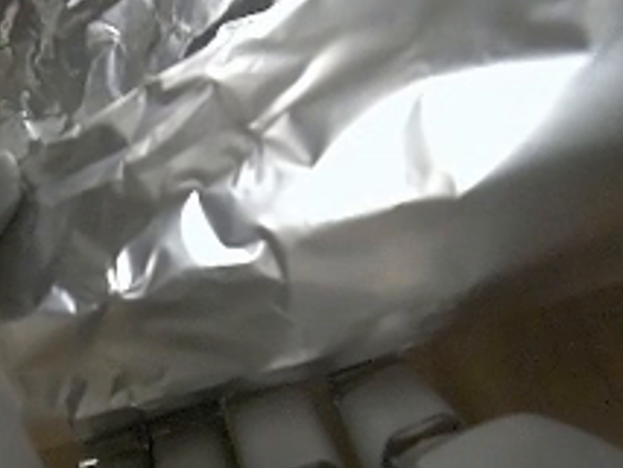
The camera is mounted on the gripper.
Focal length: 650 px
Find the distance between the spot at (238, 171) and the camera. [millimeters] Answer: about 99 millimeters
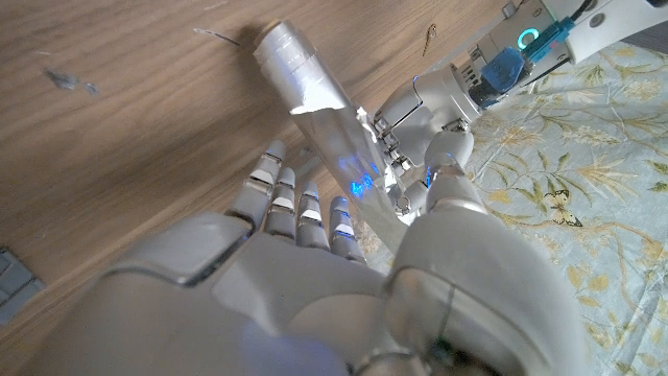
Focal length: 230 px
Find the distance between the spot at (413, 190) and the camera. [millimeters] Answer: about 245 millimeters
